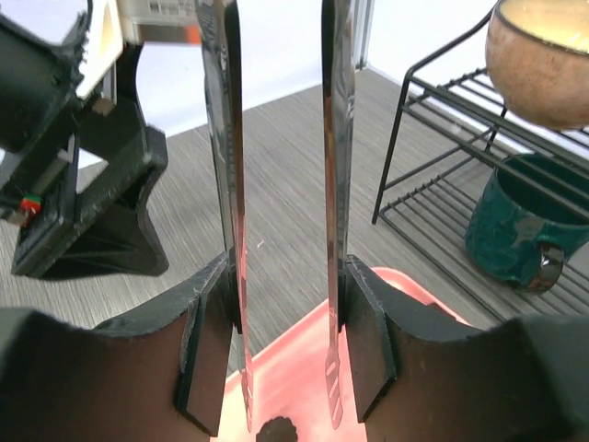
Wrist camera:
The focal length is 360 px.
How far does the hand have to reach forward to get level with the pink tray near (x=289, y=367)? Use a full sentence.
Along the tool axis, the pink tray near (x=289, y=367) sits beyond the tool tip by 0.5 inches.

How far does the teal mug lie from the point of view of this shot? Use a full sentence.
Looking through the camera, the teal mug is about 10.9 inches away.

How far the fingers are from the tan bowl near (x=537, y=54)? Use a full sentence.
From the fingertips, the distance to the tan bowl comes to 8.0 inches.

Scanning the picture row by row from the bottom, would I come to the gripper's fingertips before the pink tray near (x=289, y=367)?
No.

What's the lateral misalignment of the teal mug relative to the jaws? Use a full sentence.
The lateral move that lines the hand up with the teal mug is 7.1 inches to the right.

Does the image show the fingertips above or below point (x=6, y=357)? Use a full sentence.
In the image, the fingertips are above point (x=6, y=357).

